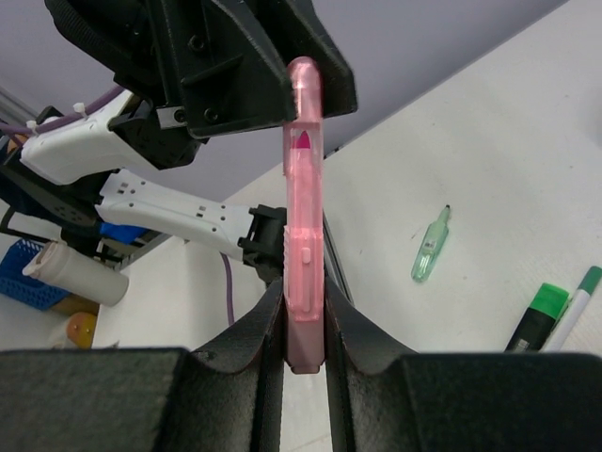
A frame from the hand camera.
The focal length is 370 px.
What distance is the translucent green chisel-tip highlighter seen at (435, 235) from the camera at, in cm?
49.4 centimeters
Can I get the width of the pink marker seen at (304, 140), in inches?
0.4 inches
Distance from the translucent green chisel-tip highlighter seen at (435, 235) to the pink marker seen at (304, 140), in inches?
16.4 inches
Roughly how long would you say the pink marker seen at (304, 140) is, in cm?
9.9 centimeters
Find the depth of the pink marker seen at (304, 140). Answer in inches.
4.6 inches
